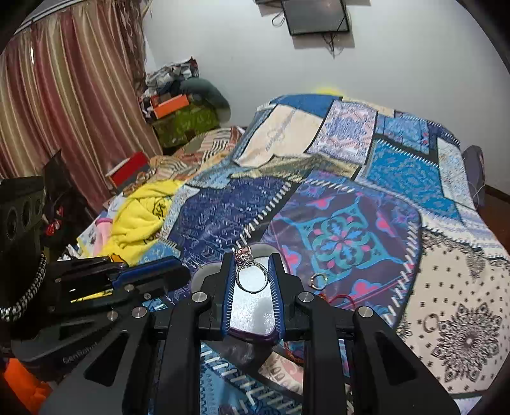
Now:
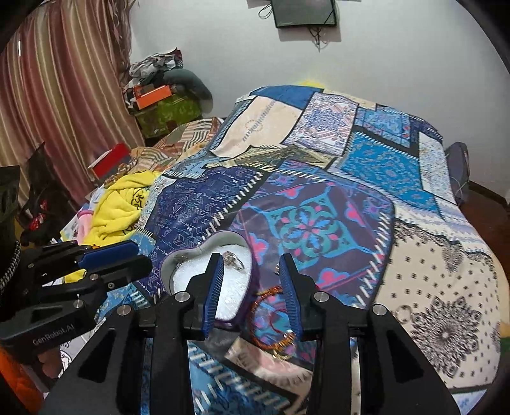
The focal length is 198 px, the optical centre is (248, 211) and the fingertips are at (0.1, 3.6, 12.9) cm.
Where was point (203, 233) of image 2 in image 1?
[233, 245]
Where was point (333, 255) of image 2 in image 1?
[366, 266]
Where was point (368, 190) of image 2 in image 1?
[395, 199]
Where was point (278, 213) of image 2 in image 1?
[310, 224]
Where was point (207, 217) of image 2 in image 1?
[237, 228]
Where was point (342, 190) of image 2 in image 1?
[371, 200]
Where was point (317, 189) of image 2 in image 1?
[348, 200]
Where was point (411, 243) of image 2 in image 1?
[439, 252]
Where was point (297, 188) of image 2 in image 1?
[327, 199]
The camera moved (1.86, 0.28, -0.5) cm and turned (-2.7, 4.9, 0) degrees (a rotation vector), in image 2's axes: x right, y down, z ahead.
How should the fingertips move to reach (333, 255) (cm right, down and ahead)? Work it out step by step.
Match in image 1: (366, 266)
Lens distortion: too large to triangulate
Depth: about 20.1 cm
Right of the camera: about 9.5 cm
Down from the camera: about 4.9 cm
Offset = (right, down, depth) - fingertips = (9.5, 4.9, 20.1) - (0.1, 3.6, 12.9) = (9.4, 1.3, 7.2) cm
Between the fingers? no
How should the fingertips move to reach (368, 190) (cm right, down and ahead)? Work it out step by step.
Match in image 1: (395, 199)
Lens distortion: too large to triangulate
Depth: about 26.2 cm
Right of the camera: about 18.4 cm
Down from the camera: about -3.3 cm
Offset = (right, down, depth) - fingertips = (18.4, -3.3, 26.2) - (0.1, 3.6, 12.9) = (18.3, -6.9, 13.3) cm
Between the fingers? no
